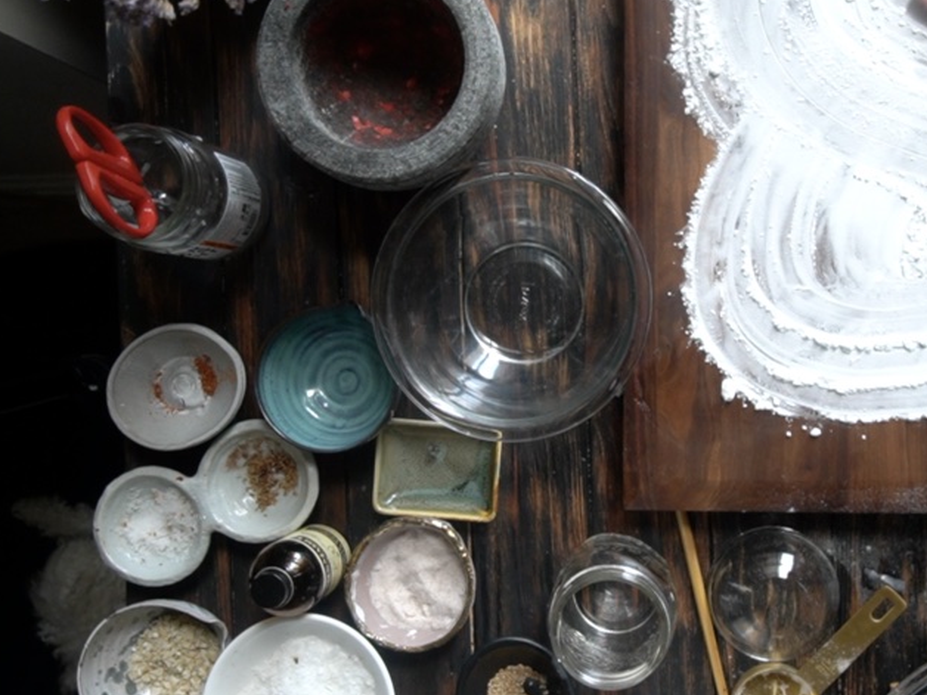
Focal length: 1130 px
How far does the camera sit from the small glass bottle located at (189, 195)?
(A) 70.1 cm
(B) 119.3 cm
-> (A)
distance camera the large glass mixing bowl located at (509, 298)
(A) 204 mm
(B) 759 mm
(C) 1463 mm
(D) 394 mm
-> (B)
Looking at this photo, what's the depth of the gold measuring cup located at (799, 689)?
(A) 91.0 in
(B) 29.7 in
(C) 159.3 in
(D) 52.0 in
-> (B)
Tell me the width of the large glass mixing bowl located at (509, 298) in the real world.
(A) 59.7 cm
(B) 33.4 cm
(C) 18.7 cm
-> (C)
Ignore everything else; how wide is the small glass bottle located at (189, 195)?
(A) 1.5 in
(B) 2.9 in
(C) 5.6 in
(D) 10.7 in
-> (B)
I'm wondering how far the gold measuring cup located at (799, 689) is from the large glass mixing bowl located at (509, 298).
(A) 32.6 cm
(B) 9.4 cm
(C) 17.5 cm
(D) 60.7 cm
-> (A)
